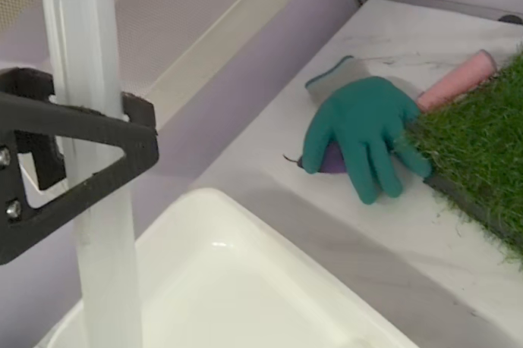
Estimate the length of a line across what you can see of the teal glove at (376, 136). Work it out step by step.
Actual size ~ 10.6 cm
Edge pixels: (352, 182), (402, 91)
Size in pixels = sqrt((402 - 352)**2 + (182 - 91)**2) = 104 px
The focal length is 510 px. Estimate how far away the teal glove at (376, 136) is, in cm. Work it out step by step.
Depth = focal length * actual size / size in pixels = 510 * 10.6 / 104 = 52.0 cm
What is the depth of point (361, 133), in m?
0.524
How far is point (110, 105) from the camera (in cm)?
23.2
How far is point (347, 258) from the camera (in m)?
0.473
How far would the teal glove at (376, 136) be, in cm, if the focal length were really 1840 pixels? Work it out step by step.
Depth = focal length * actual size / size in pixels = 1840 * 10.6 / 104 = 187.5 cm
